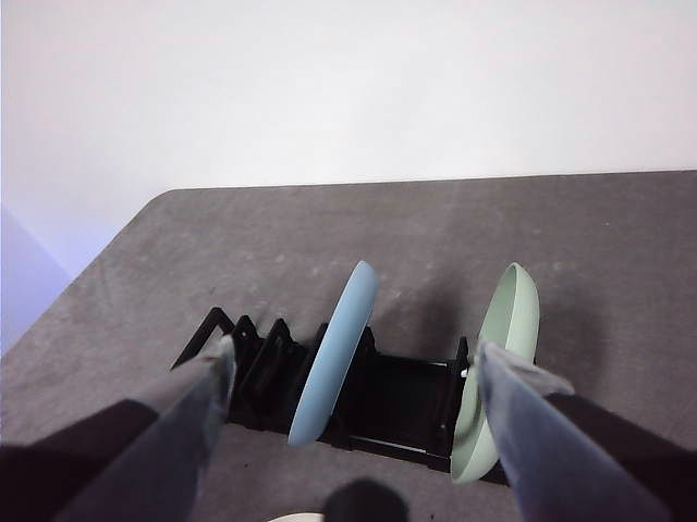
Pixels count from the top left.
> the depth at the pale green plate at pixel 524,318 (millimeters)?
369mm
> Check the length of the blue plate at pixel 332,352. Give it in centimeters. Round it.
18cm
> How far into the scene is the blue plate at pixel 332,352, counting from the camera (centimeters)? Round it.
41cm
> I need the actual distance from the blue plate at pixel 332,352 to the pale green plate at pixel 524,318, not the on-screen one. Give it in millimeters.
156mm
